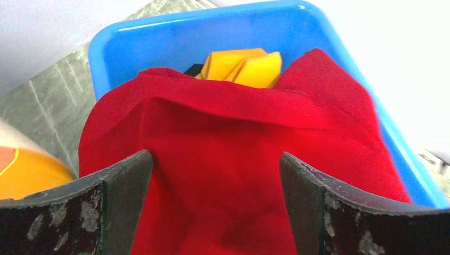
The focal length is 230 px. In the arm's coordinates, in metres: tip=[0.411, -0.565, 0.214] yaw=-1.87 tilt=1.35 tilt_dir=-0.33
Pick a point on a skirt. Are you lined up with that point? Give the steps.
Skirt: pixel (239, 159)
Going straight down, the gripper lands at: (213, 160)
Error right in the picture ≈ 0.020 m
Error up in the picture ≈ 0.004 m
Picture right, in the arm's axes = (cos(yaw), sin(yaw)) = (cos(-1.87), sin(-1.87)) = (-0.295, -0.956)
Picture up, in the arm's axes = (-sin(yaw), cos(yaw)) = (0.956, -0.295)
Move = error right · picture right + error up · picture up = 0.020 · (-0.295, -0.956) + 0.004 · (0.956, -0.295) = (-0.002, -0.020) m
Goal = tip + move = (0.411, -0.565) + (-0.002, -0.020) = (0.409, -0.585) m
Length of the move = √((-0.002)² + (-0.020)²) = 0.02010 m
Lined up (within 0.02 m)? 0.02010 ≥ 0.02, so no
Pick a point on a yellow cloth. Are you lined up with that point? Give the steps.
Yellow cloth: pixel (244, 66)
Going straight down, the gripper lands at: (213, 160)
Error right in the picture ≈ 0.040 m
Error up in the picture ≈ 0.146 m
Picture right, in the arm's axes = (cos(yaw), sin(yaw)) = (cos(-1.87), sin(-1.87)) = (-0.295, -0.956)
Picture up, in the arm's axes = (-sin(yaw), cos(yaw)) = (0.956, -0.295)
Move = error right · picture right + error up · picture up = 0.040 · (-0.295, -0.956) + 0.146 · (0.956, -0.295) = (0.128, -0.081) m
Goal = tip + move = (0.411, -0.565) + (0.128, -0.081) = (0.539, -0.646) m
Length of the move = √(0.128² + (-0.081)²) = 0.151 m
Lined up (within 0.02 m)? 0.151 ≥ 0.02, so no
